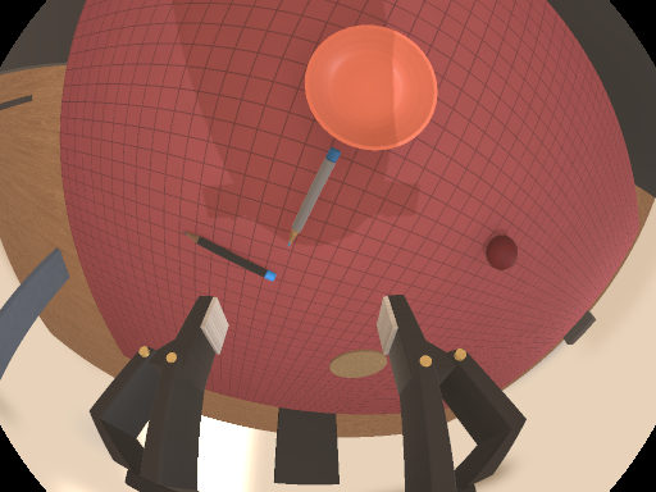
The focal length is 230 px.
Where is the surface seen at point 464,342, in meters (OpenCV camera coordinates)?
(0.264, 0.187, 0.370)

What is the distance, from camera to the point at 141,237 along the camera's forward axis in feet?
0.74

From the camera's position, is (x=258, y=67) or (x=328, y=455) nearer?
(x=258, y=67)

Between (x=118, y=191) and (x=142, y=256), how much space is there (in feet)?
0.31

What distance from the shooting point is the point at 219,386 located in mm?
452

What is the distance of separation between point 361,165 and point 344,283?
137 millimetres

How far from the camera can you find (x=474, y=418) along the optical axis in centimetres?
5.8

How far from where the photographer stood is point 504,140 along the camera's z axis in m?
0.17

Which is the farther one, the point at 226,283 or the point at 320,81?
the point at 226,283

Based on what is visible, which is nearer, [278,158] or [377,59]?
[377,59]

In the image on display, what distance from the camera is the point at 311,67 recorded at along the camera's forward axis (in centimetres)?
13.0

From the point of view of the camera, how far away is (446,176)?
200mm

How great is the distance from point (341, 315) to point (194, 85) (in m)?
0.31

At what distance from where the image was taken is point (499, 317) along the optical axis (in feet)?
1.10

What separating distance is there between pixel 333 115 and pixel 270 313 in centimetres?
24.7

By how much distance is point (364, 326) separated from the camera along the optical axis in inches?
12.43

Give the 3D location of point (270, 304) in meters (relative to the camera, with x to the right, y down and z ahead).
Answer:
(-0.073, 0.075, 0.286)

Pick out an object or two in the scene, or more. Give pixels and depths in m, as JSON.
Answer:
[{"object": "pencil", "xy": [232, 256], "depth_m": 0.235}, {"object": "pen", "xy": [314, 192], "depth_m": 0.198}, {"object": "ball", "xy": [501, 253], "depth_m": 0.211}, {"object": "coaster", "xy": [358, 363], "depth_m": 0.370}, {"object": "bowl", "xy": [370, 87], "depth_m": 0.155}]
